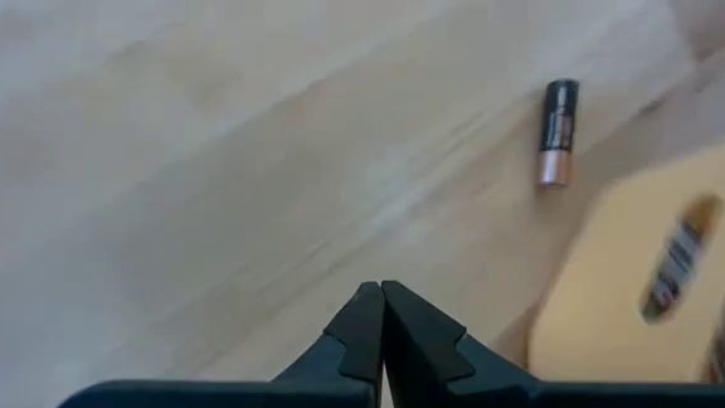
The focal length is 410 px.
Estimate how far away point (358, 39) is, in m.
0.17
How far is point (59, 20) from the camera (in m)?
0.14
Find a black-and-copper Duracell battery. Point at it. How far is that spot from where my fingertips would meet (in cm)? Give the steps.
Where the fingertips would meet: at (386, 301), depth ≈ 11.0 cm
Black-and-copper Duracell battery: at (563, 88), depth ≈ 18.6 cm
Forward = object depth − fingertip depth = 18.6 − 11.0 = 7.6 cm
Right of the fingertips ≈ 8.8 cm
Down from the fingertips ≈ -8.4 cm
Straight-line distance = √(forward² + right² + down²) = √(7.6² + 8.8² + (-8.4)²) = 14.3 cm
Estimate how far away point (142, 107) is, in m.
0.15
